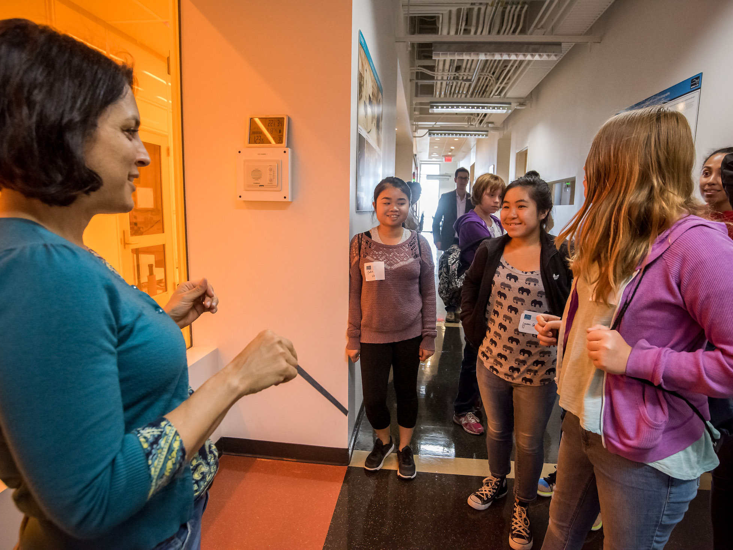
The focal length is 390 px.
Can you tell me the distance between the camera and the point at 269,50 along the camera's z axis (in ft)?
6.94

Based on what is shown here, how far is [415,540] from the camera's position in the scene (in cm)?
181

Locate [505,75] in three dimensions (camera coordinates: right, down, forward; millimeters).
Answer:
(2557, -3671, 7170)

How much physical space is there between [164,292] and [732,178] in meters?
3.32

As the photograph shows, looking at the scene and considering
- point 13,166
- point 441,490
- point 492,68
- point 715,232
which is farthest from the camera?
point 492,68

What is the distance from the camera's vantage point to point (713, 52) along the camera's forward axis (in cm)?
288

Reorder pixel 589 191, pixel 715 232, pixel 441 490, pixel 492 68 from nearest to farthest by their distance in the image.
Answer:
pixel 715 232 < pixel 589 191 < pixel 441 490 < pixel 492 68

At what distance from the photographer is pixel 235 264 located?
2307 mm

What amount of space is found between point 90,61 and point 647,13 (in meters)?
4.95

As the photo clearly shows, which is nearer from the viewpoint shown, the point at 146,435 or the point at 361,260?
the point at 146,435

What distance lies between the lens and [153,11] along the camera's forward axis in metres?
2.47

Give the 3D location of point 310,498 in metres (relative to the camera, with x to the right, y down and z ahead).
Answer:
(-0.29, 1.17, 2.07)

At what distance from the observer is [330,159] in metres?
2.15

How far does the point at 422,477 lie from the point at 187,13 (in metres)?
2.87

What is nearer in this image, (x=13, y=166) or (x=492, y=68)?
(x=13, y=166)

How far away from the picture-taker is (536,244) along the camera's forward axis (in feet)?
5.74

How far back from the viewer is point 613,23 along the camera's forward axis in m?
4.48

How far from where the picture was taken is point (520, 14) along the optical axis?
5355 millimetres

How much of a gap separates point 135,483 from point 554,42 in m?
6.38

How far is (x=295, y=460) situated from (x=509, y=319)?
5.06ft

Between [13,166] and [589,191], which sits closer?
[13,166]

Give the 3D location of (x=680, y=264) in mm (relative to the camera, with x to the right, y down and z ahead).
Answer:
(691, -24, 847)

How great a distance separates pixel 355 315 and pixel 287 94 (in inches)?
49.0
